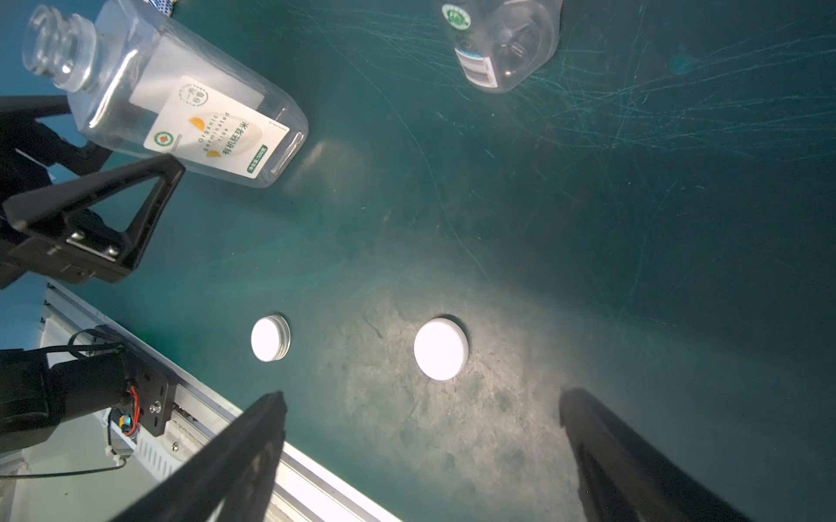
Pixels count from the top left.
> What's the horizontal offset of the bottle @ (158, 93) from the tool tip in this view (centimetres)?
17.6 left
